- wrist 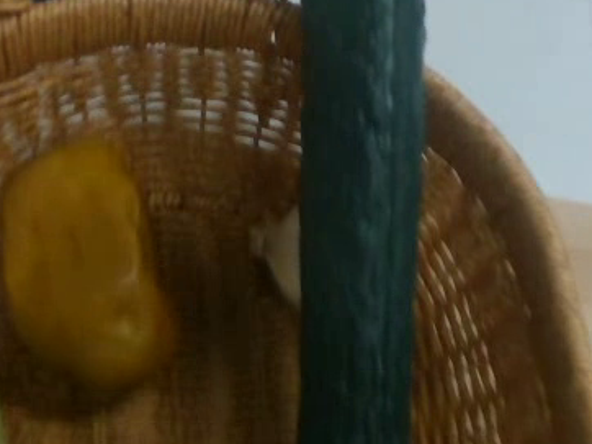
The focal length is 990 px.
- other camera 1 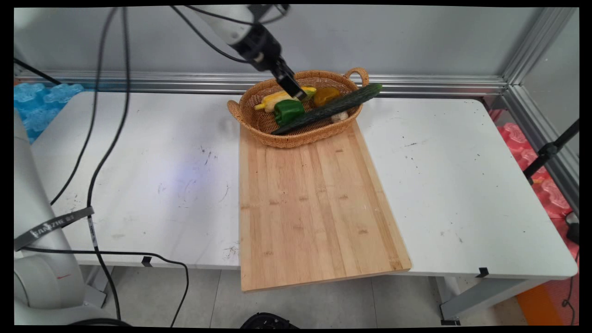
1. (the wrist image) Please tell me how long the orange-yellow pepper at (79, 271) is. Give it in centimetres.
Around 8.4 centimeters
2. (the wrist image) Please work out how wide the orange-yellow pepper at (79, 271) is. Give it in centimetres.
Around 5.1 centimeters
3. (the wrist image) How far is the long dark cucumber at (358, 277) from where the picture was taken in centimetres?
Around 29.1 centimeters
